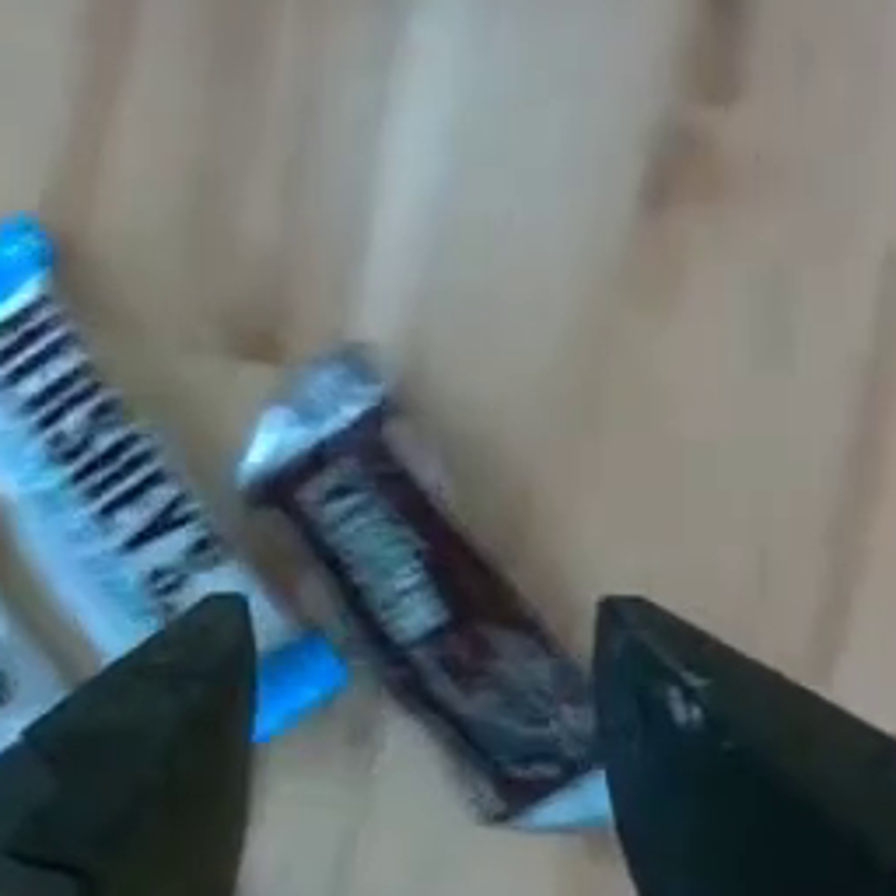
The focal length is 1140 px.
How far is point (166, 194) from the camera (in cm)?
18.7
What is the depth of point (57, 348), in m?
0.176
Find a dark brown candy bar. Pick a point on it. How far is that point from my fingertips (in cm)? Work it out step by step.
Where the fingertips would meet: at (438, 656), depth ≈ 11.0 cm
Dark brown candy bar: at (477, 670), depth ≈ 18.1 cm
Ahead = object depth − fingertip depth = 18.1 − 11.0 = 7.1 cm
Right of the fingertips ≈ 1.3 cm
Down from the fingertips ≈ 1.5 cm
Straight-line distance = √(ahead² + right² + down²) = √(7.1² + 1.3² + 1.5²) = 7.4 cm
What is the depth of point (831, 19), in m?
0.191
